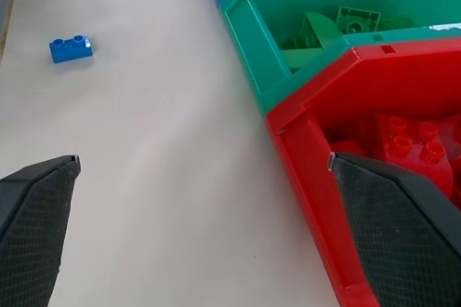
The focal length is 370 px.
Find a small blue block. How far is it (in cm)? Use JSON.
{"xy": [77, 47], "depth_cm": 29.6}
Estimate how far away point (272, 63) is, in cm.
23.5
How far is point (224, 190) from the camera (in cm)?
23.1
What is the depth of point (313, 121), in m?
0.20
